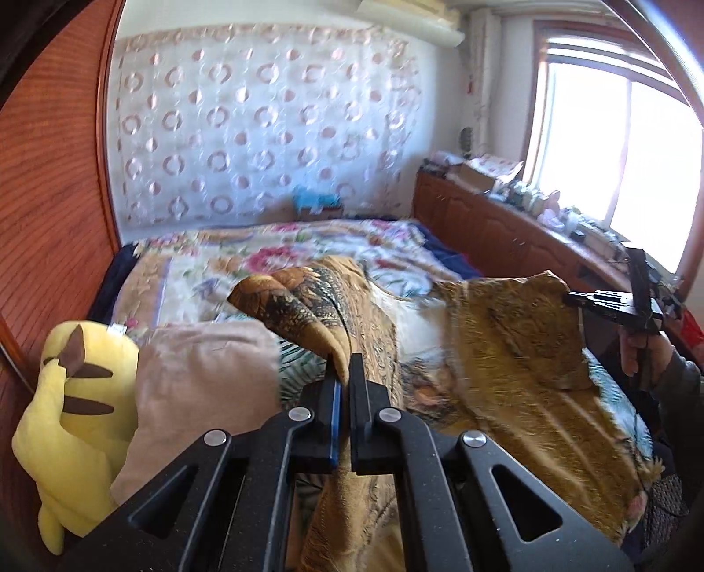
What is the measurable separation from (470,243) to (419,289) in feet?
3.339

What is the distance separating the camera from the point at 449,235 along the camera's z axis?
1882 millimetres

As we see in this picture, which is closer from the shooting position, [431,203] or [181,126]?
[181,126]

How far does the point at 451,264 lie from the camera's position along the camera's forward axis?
1.136m

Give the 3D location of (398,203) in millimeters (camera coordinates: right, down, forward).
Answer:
(441, -776, 2136)

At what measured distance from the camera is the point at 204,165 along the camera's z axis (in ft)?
4.839

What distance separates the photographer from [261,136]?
151.4cm

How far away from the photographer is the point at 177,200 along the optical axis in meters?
1.530

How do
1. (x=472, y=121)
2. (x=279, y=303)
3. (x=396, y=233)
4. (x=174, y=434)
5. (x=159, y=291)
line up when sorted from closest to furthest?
(x=279, y=303), (x=174, y=434), (x=159, y=291), (x=396, y=233), (x=472, y=121)

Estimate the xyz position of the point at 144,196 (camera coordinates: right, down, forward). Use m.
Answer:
(-1.388, -0.694, 1.412)

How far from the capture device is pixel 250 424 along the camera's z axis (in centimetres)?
20.6

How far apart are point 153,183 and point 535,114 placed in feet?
8.854

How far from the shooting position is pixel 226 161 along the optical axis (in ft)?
4.989

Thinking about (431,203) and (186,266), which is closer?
(186,266)

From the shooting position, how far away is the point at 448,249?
1.272 m

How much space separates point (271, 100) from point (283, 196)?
0.700 meters

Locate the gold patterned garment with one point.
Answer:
[505,360]

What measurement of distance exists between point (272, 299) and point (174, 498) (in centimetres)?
8.8
